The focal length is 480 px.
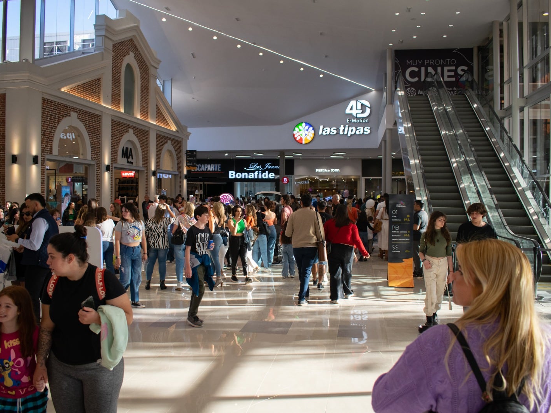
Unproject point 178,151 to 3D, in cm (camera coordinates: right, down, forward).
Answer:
(-448, -254, 2188)

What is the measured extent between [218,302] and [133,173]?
39.3 feet

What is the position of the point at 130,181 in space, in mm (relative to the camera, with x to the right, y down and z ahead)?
(-5498, -946, 17960)

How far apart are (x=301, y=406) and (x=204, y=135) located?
25.9 m

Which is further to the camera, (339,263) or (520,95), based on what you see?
(520,95)

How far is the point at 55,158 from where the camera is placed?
1321 centimetres

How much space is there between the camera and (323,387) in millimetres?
4055

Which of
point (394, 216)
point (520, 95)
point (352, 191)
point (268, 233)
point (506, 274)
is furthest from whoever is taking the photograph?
point (352, 191)

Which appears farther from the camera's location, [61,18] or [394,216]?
[61,18]

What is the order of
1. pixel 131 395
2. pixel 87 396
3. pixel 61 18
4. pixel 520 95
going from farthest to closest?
1. pixel 61 18
2. pixel 520 95
3. pixel 131 395
4. pixel 87 396

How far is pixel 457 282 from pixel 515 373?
1.12 feet

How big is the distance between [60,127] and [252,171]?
19.7m

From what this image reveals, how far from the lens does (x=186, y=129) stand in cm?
2238

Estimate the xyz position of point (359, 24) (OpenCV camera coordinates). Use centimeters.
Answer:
(291, -635, 1662)

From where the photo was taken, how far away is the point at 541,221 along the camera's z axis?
10.0 m

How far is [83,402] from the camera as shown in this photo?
246cm

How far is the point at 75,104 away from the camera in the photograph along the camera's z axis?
14220mm

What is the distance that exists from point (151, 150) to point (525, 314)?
1869cm

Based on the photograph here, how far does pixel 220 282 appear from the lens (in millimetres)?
8857

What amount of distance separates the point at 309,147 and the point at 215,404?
79.1 feet

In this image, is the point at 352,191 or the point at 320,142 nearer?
the point at 320,142

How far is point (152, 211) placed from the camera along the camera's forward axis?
40.9 feet

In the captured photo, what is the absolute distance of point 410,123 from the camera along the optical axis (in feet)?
48.3
